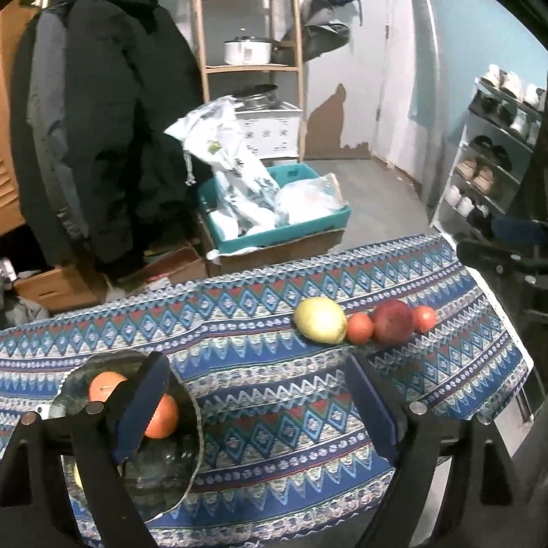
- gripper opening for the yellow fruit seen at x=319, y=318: 0.07m
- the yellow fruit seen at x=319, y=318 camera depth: 0.34m
